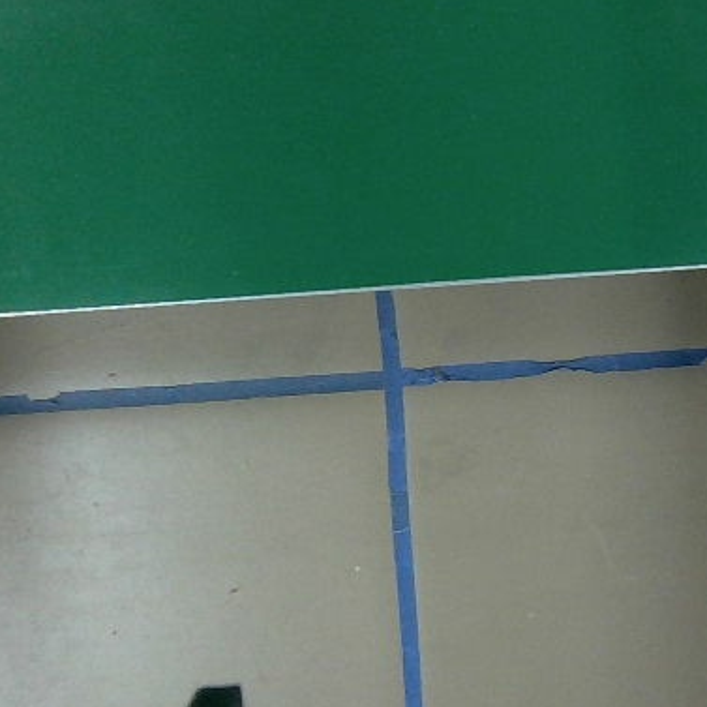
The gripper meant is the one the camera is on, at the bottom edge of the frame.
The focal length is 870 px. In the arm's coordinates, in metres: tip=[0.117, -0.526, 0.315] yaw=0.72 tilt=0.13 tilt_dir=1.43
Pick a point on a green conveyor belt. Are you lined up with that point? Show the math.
Green conveyor belt: at (398, 122)
Going straight down, the gripper lands at: (408, 474)
Offset right in the image: about -0.004 m
Offset up in the image: about 0.170 m
Image right, in the arm's axes = (cos(yaw), sin(yaw)) = (cos(0.72), sin(0.72)) = (0.752, 0.659)
Image up, in the arm's axes = (-sin(yaw), cos(yaw)) = (-0.659, 0.752)
Move = offset right * image right + offset up * image up = -0.004 * (0.752, 0.659) + 0.170 * (-0.659, 0.752) = (-0.115, 0.125) m
New position = tip + move = (0.117, -0.526) + (-0.115, 0.125) = (0.002, -0.401) m
Distance to move = sqrt((-0.115)^2 + 0.125^2) = 0.170 m
Lined up (within 0.02 m)? 0.170 >= 0.02, so no
